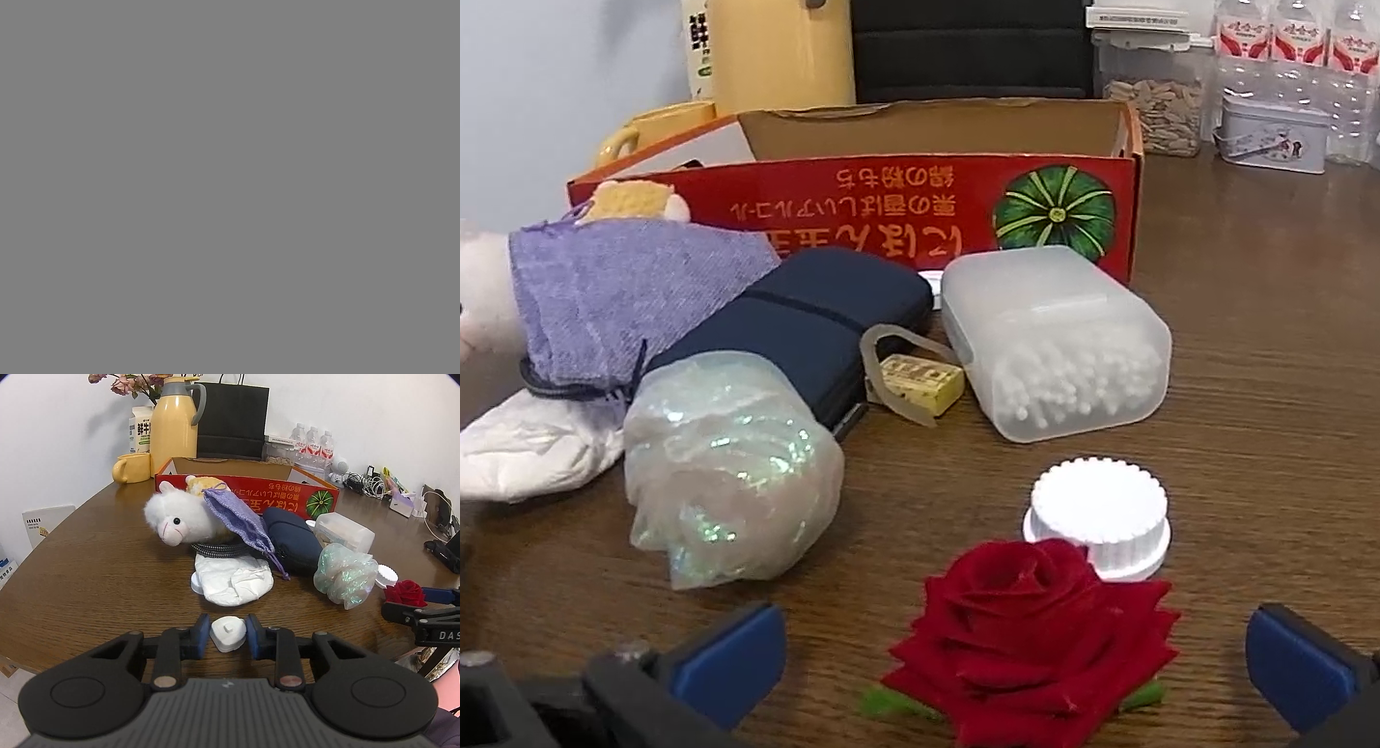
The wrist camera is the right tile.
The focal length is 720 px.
Q: Between the red rose located at <1034, 641> and point <1116, 507>, which is nearer the lens?
A: The red rose located at <1034, 641>
Q: i need the depth for point <1240, 300>
A: 33.7 cm
Q: What depth would a depth sensor at the camera report for point <650, 394>?
A: 18.4 cm
Q: Distance of point <1155, 434> from the lens?
A: 23.9 cm
Q: Point <1004, 577> is how far from the camera?
A: 14.5 cm
